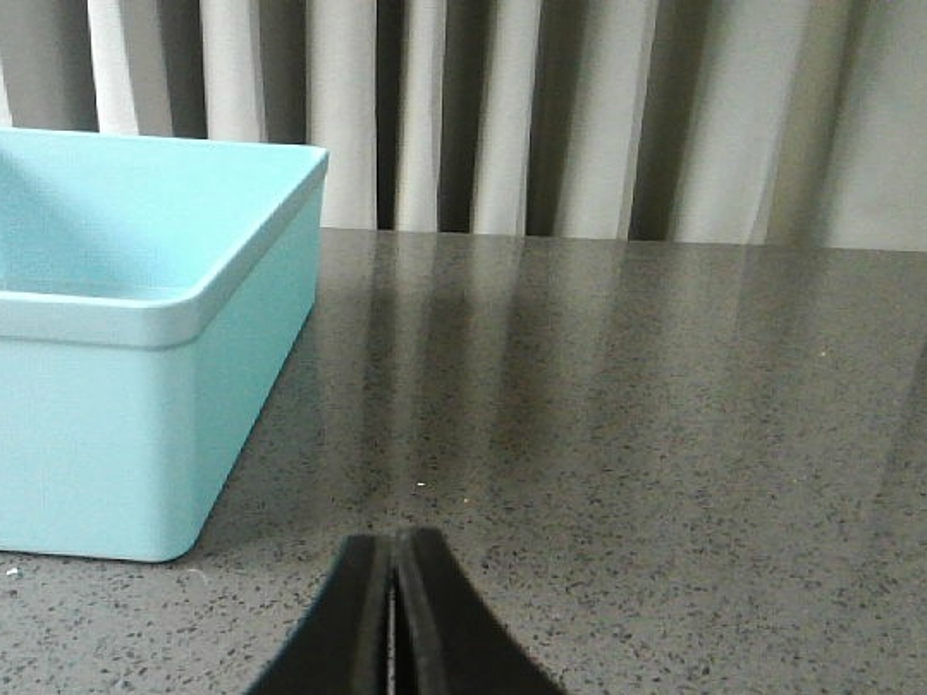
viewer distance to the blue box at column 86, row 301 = 0.260 m.
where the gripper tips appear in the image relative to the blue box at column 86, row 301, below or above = Below.
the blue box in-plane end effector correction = Left: 0.096 m, up: 0.002 m.
